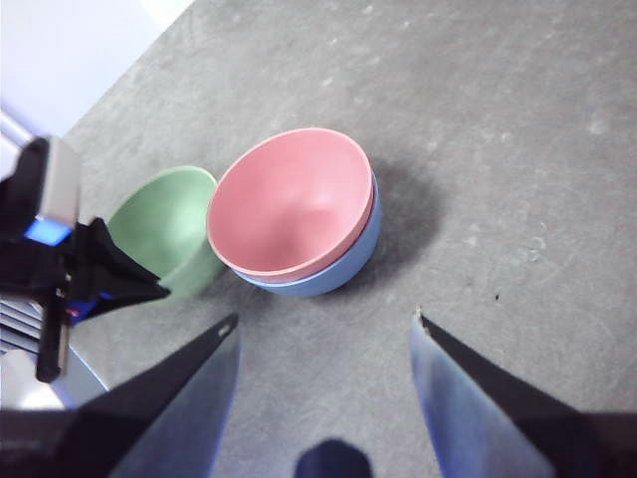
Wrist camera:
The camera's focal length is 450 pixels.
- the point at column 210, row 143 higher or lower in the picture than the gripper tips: higher
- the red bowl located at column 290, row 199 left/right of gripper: left
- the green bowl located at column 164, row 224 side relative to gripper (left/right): left
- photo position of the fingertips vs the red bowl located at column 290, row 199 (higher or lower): lower
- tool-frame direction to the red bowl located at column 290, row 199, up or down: down
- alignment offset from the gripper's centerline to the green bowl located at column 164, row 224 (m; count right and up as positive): (-0.177, -0.093)
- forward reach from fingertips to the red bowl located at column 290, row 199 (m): 0.321
